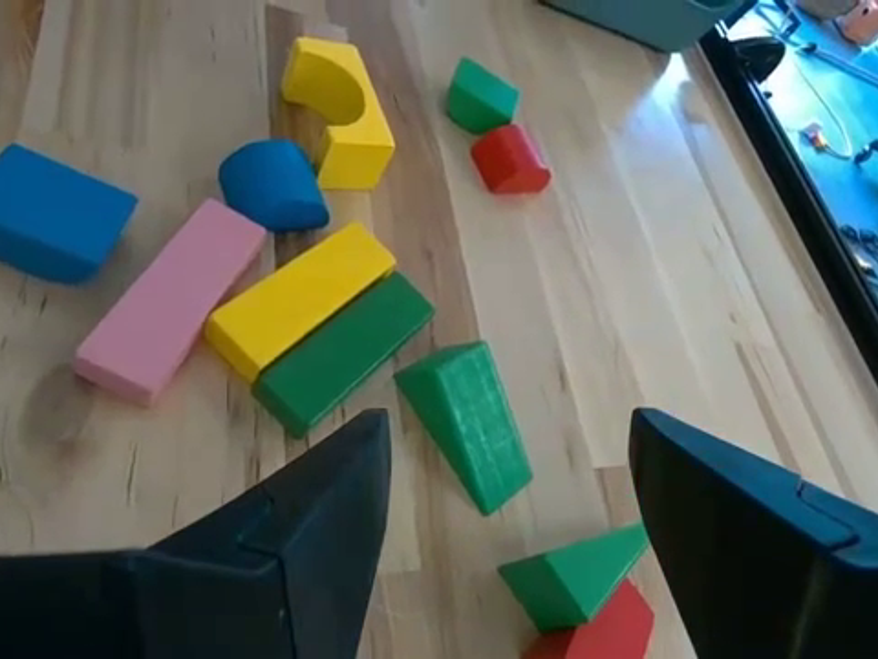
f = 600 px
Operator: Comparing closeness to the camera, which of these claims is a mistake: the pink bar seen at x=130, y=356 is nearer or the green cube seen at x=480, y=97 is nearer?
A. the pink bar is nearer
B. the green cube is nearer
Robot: B. the green cube is nearer
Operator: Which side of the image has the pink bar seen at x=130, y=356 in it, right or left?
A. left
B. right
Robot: A. left
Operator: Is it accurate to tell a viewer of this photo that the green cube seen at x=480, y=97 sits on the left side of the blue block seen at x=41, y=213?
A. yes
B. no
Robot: B. no
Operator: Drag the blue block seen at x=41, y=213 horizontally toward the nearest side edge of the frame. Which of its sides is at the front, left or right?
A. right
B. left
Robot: B. left
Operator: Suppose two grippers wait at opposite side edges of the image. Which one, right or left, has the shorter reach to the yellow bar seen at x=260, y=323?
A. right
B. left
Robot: B. left
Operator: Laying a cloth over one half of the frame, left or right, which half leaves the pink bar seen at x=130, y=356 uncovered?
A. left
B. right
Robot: B. right
